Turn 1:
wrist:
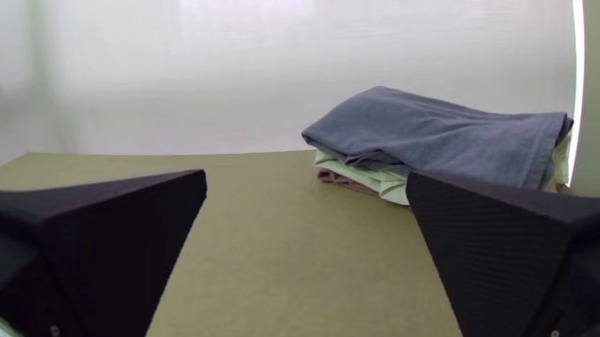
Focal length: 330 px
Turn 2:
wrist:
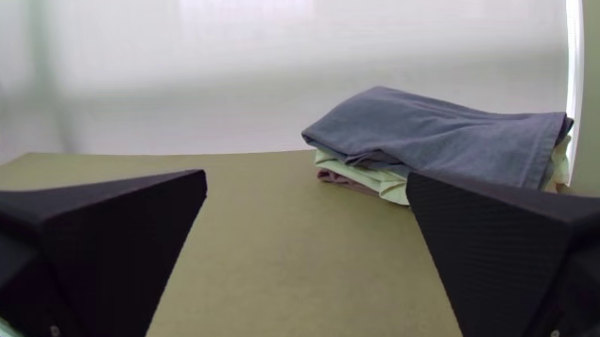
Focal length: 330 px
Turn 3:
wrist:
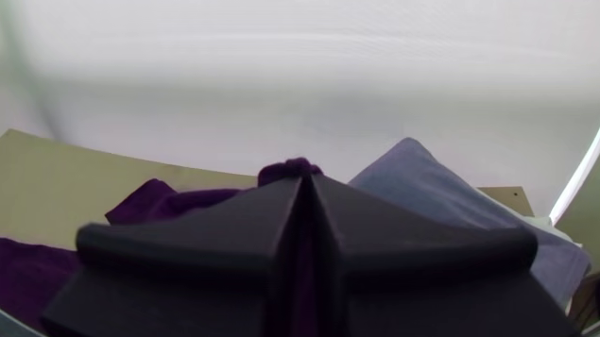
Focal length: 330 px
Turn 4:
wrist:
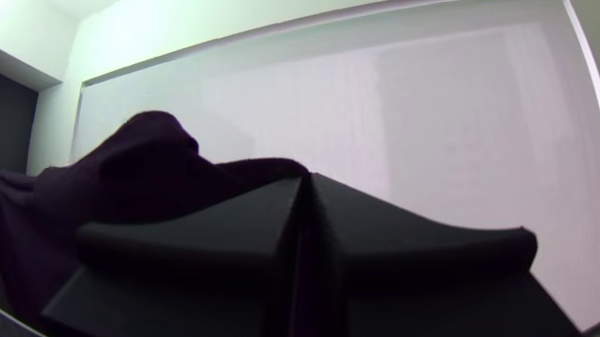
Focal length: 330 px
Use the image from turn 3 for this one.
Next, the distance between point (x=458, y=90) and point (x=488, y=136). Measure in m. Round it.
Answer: 0.13 metres
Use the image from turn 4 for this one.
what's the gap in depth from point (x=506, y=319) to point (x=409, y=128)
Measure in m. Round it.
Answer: 0.72 metres
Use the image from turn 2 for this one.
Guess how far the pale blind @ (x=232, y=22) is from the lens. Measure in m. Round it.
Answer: 0.59 metres
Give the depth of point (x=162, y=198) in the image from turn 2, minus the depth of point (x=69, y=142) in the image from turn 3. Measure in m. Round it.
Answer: -0.62 metres
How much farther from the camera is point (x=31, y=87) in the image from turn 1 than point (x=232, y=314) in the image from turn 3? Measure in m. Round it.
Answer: 0.67 metres
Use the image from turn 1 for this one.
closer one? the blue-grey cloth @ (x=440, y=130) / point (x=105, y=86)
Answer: the blue-grey cloth @ (x=440, y=130)
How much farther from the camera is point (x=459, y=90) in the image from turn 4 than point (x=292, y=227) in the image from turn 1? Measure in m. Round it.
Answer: 0.35 metres
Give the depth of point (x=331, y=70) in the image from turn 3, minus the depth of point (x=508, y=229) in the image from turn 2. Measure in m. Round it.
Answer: 0.43 metres
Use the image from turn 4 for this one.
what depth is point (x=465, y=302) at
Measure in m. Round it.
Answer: 0.04 metres
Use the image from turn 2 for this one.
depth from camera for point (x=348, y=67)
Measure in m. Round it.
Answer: 0.60 metres
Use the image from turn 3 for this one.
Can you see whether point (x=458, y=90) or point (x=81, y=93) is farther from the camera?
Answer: point (x=81, y=93)
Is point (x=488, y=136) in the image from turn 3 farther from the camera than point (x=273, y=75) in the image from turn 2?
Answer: no
